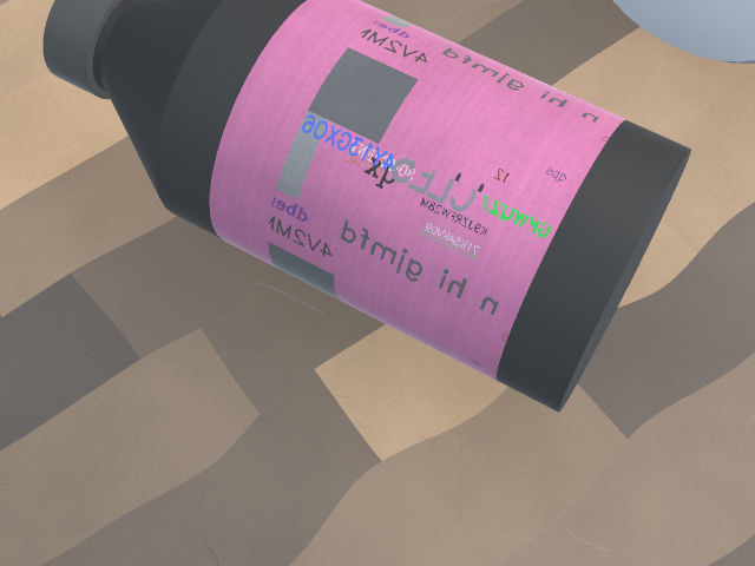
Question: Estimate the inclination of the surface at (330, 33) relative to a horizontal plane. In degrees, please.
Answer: Around 12 degrees

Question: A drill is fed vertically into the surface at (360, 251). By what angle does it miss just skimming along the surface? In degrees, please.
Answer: Around 25 degrees

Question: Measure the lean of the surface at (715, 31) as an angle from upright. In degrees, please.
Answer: Around 0 degrees

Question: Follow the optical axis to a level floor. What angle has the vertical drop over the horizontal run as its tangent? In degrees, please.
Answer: Around 63 degrees

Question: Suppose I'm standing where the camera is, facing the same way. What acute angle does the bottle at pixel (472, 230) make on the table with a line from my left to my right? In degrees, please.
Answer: Around 30 degrees

